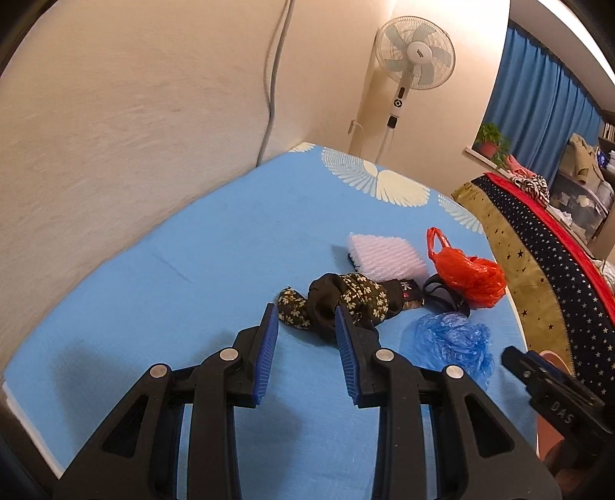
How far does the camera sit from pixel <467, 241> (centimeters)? Somewhere near 36.8 centimeters.
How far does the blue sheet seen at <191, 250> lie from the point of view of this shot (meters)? That's 0.203 meters.
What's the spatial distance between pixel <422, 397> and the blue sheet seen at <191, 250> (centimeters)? It's about 21.0 centimeters.
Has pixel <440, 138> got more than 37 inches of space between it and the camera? Yes
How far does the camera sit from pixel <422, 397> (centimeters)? Somewhere near 6.1 centimeters.
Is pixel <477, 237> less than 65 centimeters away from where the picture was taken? Yes
